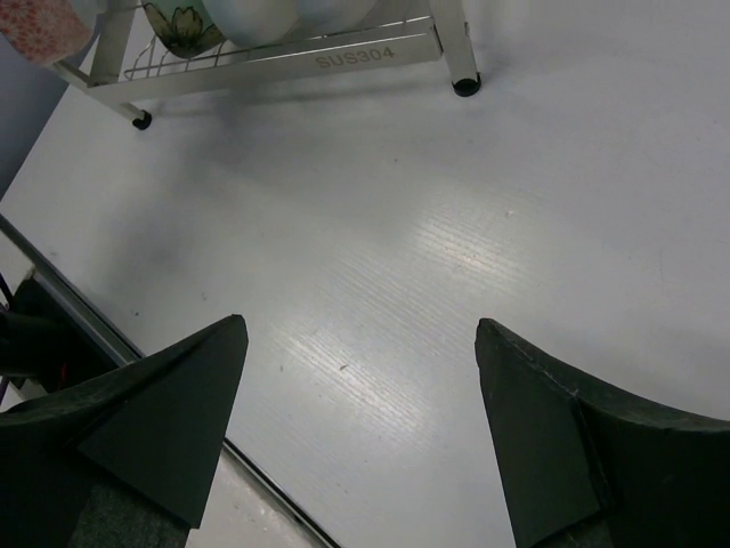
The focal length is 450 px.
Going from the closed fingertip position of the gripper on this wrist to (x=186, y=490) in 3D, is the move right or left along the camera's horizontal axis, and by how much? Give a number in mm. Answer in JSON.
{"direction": "left", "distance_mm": 39}

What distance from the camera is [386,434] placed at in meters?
0.339

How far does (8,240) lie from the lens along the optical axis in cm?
56.3

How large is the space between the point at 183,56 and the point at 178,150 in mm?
108

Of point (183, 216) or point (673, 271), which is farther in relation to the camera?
point (183, 216)

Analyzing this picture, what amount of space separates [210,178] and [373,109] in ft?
0.608

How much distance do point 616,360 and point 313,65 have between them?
0.315m

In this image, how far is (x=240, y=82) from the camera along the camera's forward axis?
40.0cm

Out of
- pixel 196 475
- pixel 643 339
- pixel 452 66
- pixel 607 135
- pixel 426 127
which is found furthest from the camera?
pixel 426 127

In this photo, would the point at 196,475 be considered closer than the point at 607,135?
Yes

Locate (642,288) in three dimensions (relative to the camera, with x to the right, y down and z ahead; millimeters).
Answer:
(179, 11, 297)

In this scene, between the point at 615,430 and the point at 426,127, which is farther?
the point at 426,127

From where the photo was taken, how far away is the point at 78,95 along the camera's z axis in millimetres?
588

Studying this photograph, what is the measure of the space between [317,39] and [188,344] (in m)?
0.317

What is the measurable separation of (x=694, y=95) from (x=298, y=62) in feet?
0.965

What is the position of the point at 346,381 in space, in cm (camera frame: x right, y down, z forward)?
(-2.3, 8.8, 36.0)

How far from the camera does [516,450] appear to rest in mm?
105

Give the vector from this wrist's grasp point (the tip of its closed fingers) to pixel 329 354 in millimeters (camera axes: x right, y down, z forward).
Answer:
(-32, 49, 221)

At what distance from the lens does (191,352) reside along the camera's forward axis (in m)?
0.109

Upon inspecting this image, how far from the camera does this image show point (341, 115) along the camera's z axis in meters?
0.419

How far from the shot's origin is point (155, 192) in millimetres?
490

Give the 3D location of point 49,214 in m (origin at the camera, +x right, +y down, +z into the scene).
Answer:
(-0.405, -0.072, 0.554)

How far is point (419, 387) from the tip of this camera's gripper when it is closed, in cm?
20.4

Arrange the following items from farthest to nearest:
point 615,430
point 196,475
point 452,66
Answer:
1. point 452,66
2. point 196,475
3. point 615,430

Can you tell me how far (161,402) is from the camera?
9.3 centimetres

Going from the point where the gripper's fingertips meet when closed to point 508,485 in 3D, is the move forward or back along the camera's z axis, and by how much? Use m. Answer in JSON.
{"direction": "back", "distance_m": 0.037}

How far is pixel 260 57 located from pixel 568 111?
256 millimetres
